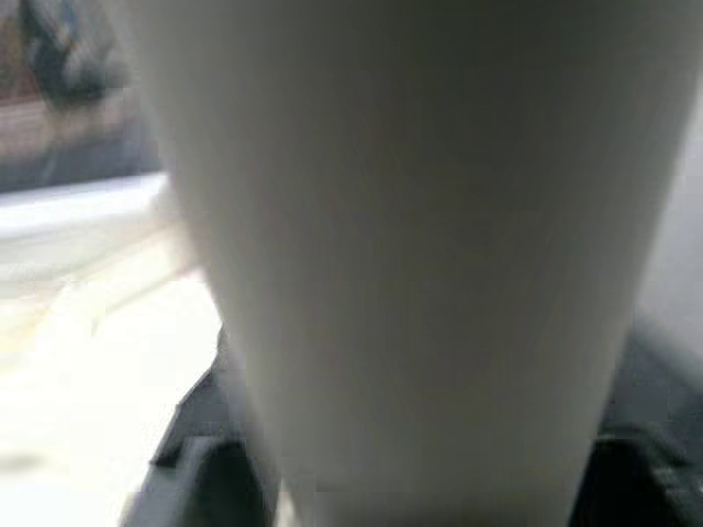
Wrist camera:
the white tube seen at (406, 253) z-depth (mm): 41
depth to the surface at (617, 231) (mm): 44
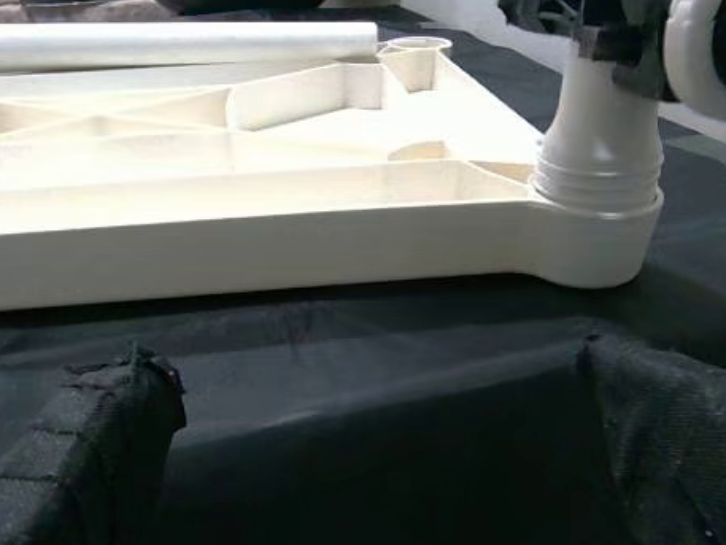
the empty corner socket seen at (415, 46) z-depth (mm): 501
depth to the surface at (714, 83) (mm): 190
